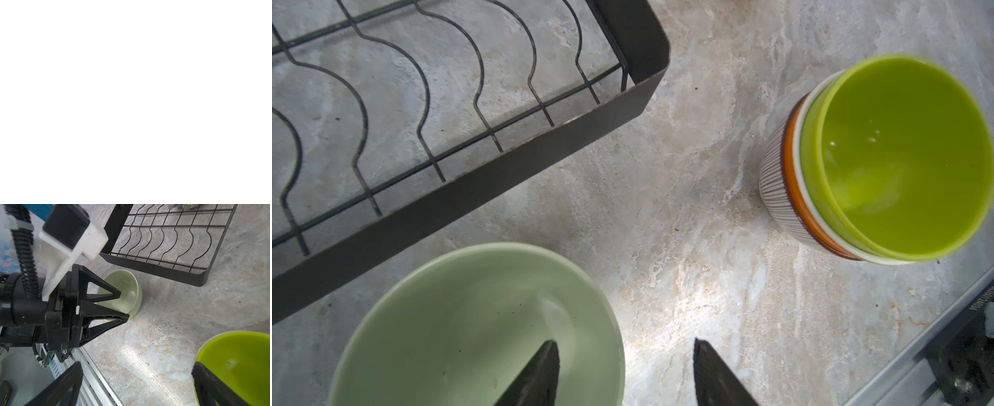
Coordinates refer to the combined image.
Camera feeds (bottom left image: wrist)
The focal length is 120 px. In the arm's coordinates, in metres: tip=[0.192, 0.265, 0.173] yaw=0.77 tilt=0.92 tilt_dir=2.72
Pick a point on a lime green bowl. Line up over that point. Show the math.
Lime green bowl: pixel (259, 365)
Going straight down, the gripper lands at: (175, 357)
Gap right in the picture ≈ 0.112 m
Gap up in the picture ≈ -0.004 m
Picture right, in the arm's axes = (cos(yaw), sin(yaw)) = (cos(0.77), sin(0.77)) = (0.718, 0.696)
Picture up, in the arm's axes = (-sin(yaw), cos(yaw)) = (-0.696, 0.718)
Move = gap right * picture right + gap up * picture up = 0.112 * (0.718, 0.696) + (-0.004) * (-0.696, 0.718) = (0.083, 0.075) m
Target = tip + move = (0.192, 0.265) + (0.083, 0.075) = (0.275, 0.340) m
Length of the move = sqrt(0.083^2 + 0.075^2) = 0.112 m
Already lined up (within 0.02 m)? 0.112 >= 0.02, so no
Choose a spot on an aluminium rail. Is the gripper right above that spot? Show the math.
Aluminium rail: pixel (91, 371)
Going straight down, the gripper lands at: (175, 357)
Gap right in the picture ≈ -0.224 m
Gap up in the picture ≈ -0.037 m
Picture right, in the arm's axes = (cos(yaw), sin(yaw)) = (cos(0.77), sin(0.77)) = (0.718, 0.696)
Picture up, in the arm's axes = (-sin(yaw), cos(yaw)) = (-0.696, 0.718)
Move = gap right * picture right + gap up * picture up = -0.224 * (0.718, 0.696) + (-0.037) * (-0.696, 0.718) = (-0.135, -0.182) m
Target = tip + move = (0.192, 0.265) + (-0.135, -0.182) = (0.057, 0.083) m
Length of the move = sqrt((-0.135)^2 + (-0.182)^2) = 0.227 m
Lined up (within 0.02 m)? 0.227 >= 0.02, so no
